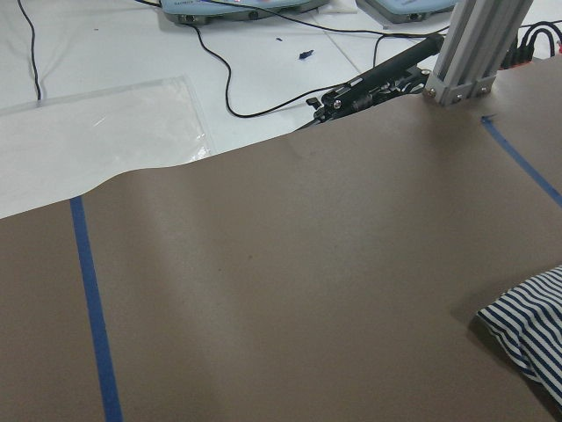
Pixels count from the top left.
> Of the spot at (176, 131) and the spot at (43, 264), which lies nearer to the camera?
spot at (43, 264)
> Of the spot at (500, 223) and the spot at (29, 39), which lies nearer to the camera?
spot at (500, 223)
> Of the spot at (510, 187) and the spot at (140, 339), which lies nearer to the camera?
spot at (140, 339)
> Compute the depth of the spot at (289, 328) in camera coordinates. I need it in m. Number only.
0.295
